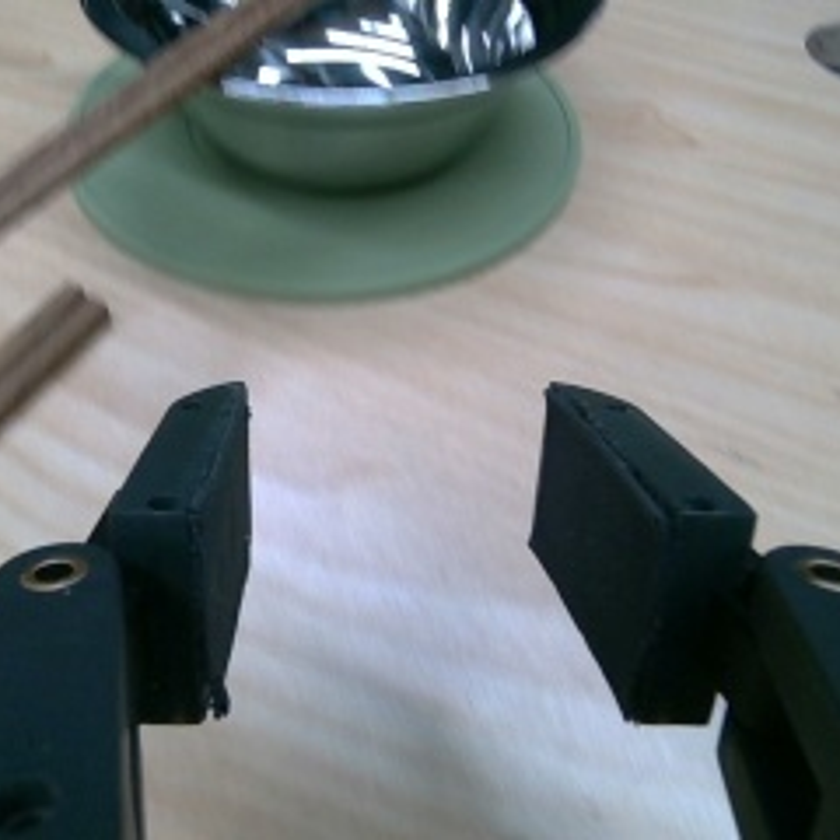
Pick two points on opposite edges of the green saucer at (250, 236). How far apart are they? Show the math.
Actual span ~ 13.9 cm
Edge pixels: (96, 223), (576, 172)
Apparent span = sqrt((576 - 96)**2 + (223 - 172)**2) = 483 px
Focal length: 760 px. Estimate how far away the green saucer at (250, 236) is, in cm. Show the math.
Distance = focal length * actual span / apparent span = 760 * 13.9 / 483 = 21.9 cm
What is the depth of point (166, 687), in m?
0.077
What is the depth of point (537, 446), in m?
0.170
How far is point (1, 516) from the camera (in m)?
0.160
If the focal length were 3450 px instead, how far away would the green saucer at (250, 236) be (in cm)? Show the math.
Distance = focal length * actual span / apparent span = 3450 * 13.9 / 483 = 99.3 cm
